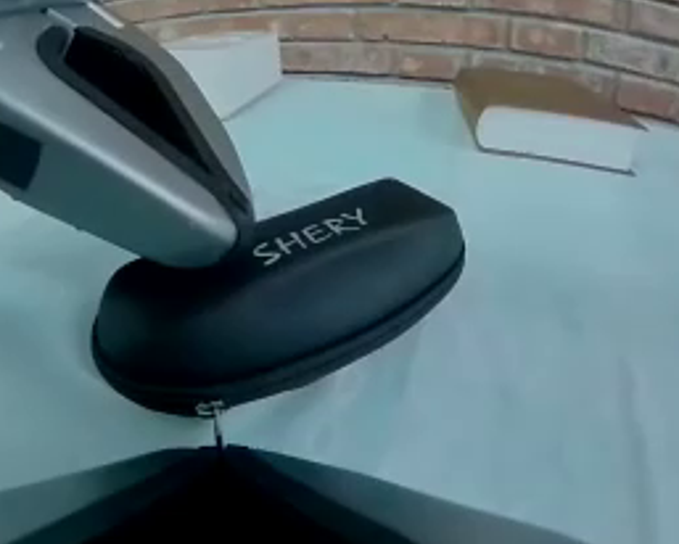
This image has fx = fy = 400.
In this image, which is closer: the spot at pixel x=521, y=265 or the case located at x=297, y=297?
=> Closer: the case located at x=297, y=297
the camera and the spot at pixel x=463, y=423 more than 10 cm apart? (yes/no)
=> yes
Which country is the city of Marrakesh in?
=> Marrakesh is in Morocco.
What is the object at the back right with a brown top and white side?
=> It looks like a book with a brown cover.
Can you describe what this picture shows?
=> Robot gripper jaws are around a black zippered case on a pale blue surface, with a book, a white object and a brick wall behind it.
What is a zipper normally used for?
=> It is used to open and close things such as cases, bags and clothes.
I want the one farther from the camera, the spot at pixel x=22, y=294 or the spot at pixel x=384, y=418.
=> I'd go with the spot at pixel x=22, y=294.
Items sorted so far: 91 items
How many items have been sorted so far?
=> 91 items
